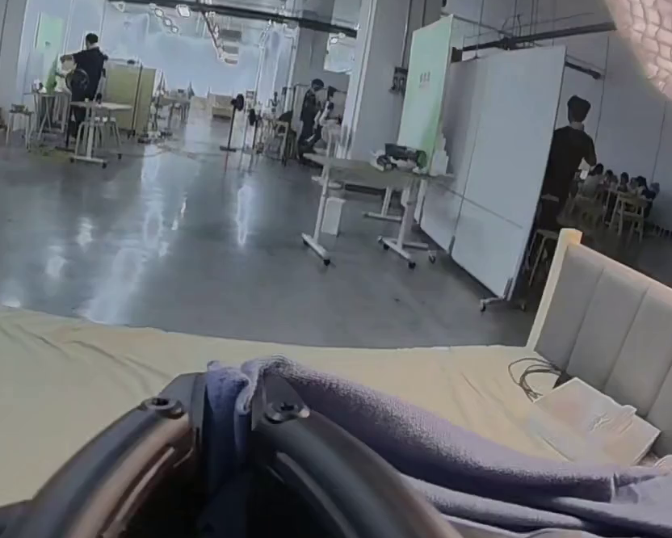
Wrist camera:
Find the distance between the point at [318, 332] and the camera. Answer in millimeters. Estimated at 2358 mm.
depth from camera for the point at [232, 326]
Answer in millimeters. It's 2197 mm away.
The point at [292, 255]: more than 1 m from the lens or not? yep
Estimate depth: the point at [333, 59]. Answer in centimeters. Depth: 685.7 cm.
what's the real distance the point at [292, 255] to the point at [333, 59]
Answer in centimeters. It comes to 473.8 cm.
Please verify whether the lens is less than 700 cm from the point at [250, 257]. yep
